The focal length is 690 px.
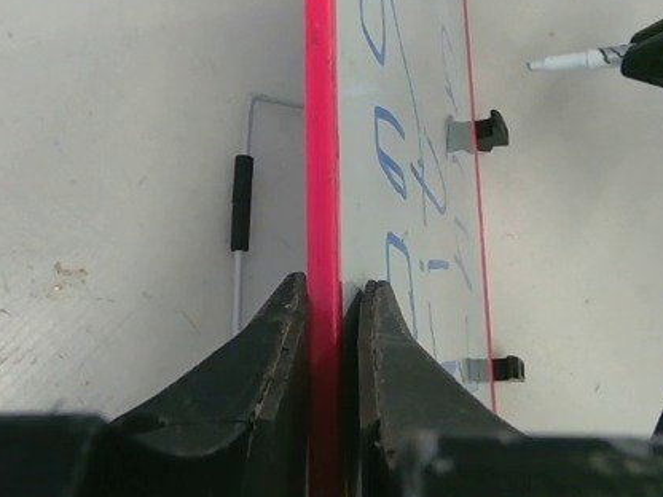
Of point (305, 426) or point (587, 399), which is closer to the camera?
point (305, 426)

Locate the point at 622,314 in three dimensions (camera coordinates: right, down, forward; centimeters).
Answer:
(20.5, 4.6, 47.8)

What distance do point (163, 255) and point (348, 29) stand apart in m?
0.230

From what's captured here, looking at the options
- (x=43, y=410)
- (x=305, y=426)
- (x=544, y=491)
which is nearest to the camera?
(x=544, y=491)

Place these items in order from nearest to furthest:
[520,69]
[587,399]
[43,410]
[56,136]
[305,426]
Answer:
[305,426] → [43,410] → [56,136] → [587,399] → [520,69]

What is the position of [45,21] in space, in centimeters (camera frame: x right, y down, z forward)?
(-14.7, -11.8, 35.6)

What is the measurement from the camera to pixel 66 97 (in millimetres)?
353

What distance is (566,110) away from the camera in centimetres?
49.5

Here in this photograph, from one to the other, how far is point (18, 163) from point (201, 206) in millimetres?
91

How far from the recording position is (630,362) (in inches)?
18.56

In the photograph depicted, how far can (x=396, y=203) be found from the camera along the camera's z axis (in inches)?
7.26

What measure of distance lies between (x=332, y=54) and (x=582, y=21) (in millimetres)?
453

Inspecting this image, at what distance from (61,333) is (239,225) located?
10.3 centimetres

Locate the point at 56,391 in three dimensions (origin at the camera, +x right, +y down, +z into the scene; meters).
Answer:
(-0.126, 0.065, 0.326)

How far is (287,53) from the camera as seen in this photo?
0.410 meters

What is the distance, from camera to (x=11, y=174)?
1.103ft

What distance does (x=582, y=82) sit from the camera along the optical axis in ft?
1.665

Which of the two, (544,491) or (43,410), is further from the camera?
(43,410)

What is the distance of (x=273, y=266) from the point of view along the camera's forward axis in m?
0.380

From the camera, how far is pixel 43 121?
1.138 feet

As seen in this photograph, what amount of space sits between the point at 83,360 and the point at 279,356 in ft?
0.858

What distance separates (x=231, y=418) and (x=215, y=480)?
3.1 cm

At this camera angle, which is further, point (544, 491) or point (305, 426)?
point (305, 426)
